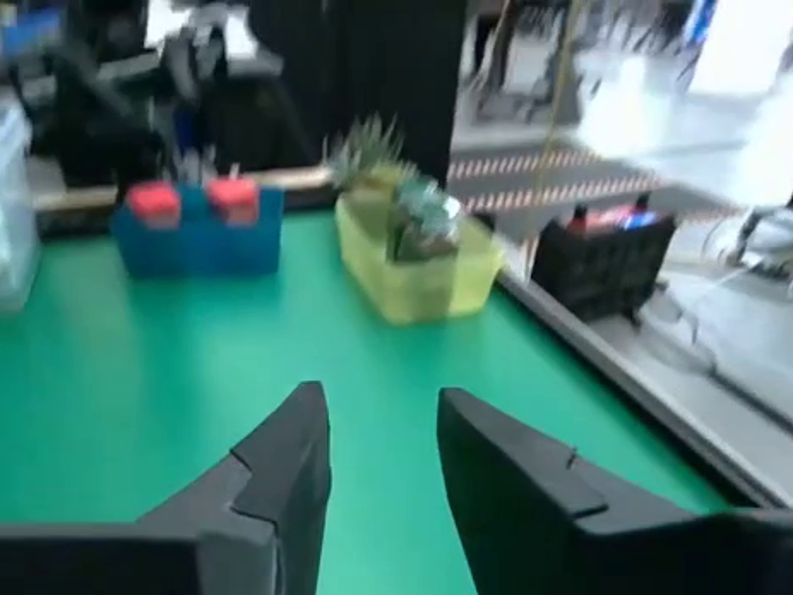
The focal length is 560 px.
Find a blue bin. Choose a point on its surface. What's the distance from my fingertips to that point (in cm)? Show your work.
Where the fingertips would meet: at (387, 406), depth ≈ 10.9 cm
Blue bin: at (201, 244), depth ≈ 60.3 cm
Forward = object depth - fingertip depth = 60.3 - 10.9 = 49.4 cm
Right of the fingertips ≈ -15.4 cm
Down from the fingertips ≈ -9.2 cm
Total distance = √(forward² + right² + down²) = √(49.4² + (-15.4)² + (-9.2)²) = 52.6 cm
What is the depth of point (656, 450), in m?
0.409
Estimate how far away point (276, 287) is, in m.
0.611
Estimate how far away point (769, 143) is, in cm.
375.1
